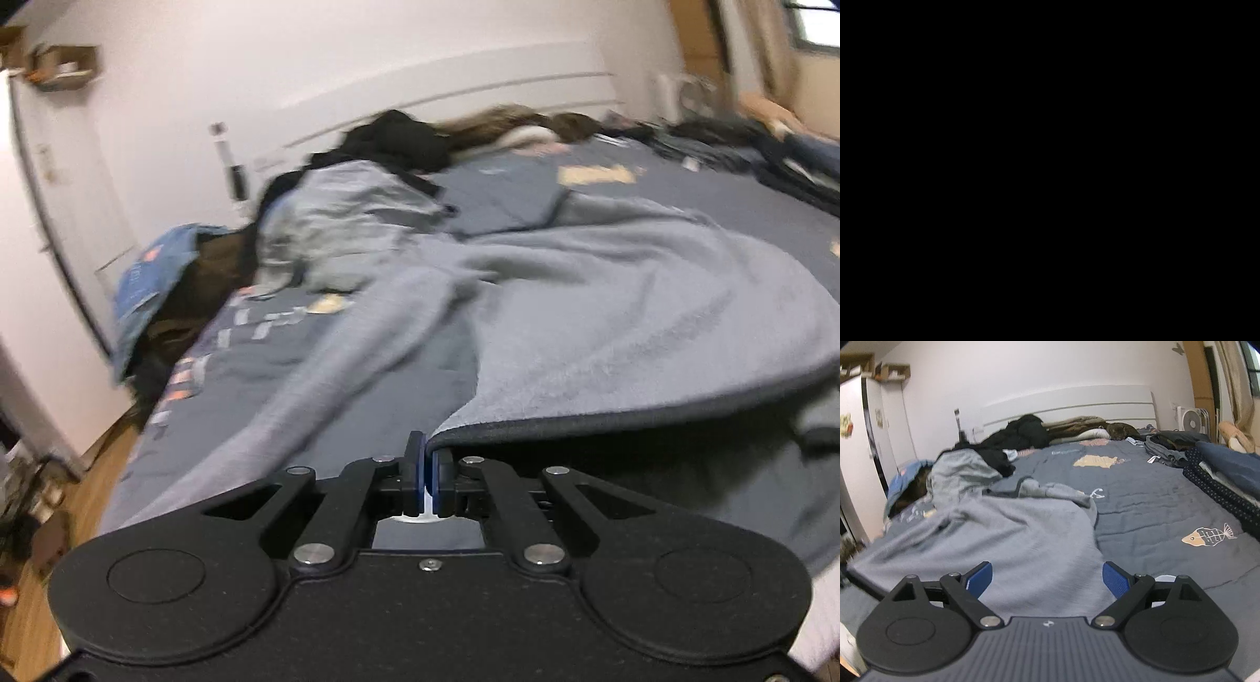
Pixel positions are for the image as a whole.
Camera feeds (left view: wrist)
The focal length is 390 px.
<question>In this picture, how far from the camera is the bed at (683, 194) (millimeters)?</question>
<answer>Roughly 628 millimeters from the viewpoint.</answer>
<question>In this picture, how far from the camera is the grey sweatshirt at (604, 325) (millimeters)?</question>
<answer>Roughly 352 millimeters from the viewpoint.</answer>
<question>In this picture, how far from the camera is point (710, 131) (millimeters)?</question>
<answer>Roughly 717 millimeters from the viewpoint.</answer>
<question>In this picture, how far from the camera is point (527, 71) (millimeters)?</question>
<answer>Roughly 1508 millimeters from the viewpoint.</answer>
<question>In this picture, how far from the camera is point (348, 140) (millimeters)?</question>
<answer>Roughly 1485 millimeters from the viewpoint.</answer>
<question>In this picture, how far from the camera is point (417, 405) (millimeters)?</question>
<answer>Roughly 341 millimeters from the viewpoint.</answer>
